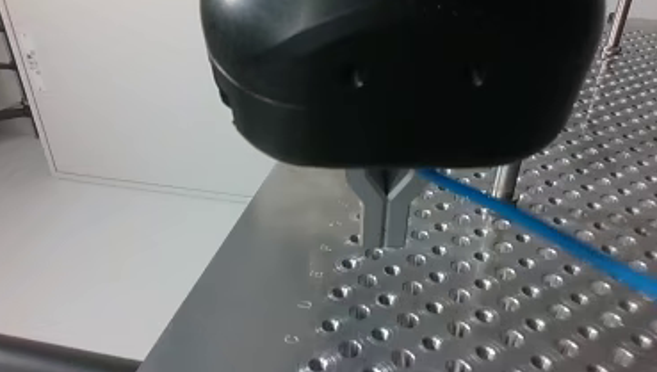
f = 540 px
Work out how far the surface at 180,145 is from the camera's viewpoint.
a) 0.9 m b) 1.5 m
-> b
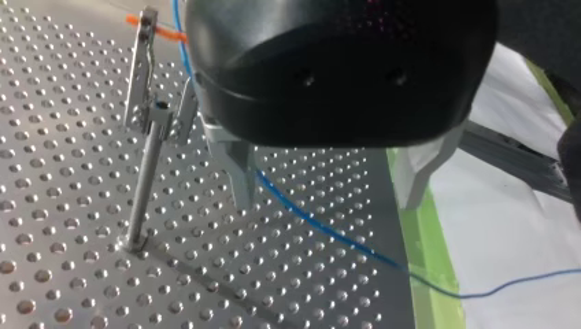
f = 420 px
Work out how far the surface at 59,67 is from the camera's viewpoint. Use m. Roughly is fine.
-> 0.4 m
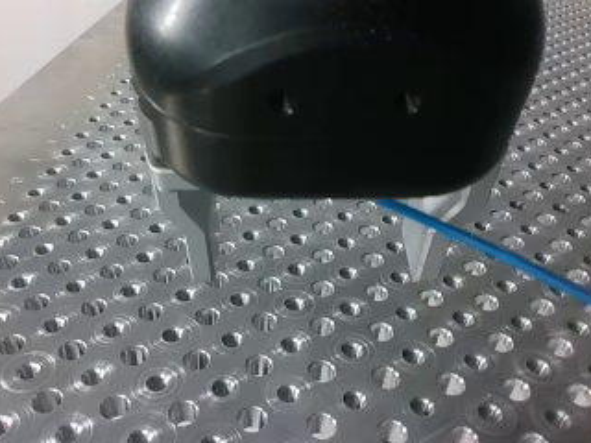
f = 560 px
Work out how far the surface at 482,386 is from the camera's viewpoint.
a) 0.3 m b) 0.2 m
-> b
